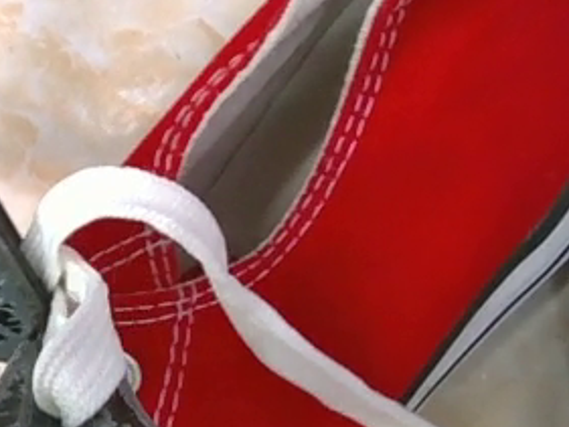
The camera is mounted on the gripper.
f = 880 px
Q: Is the surface at 181,300 less than 200 millimetres out from the lens?
A: Yes
Q: Compute the norm of the vector from the surface at 79,229 to the surface at 102,239.
A: 4 millimetres
Q: is the surface at 183,152 further away than 60 millimetres from cam
A: Yes
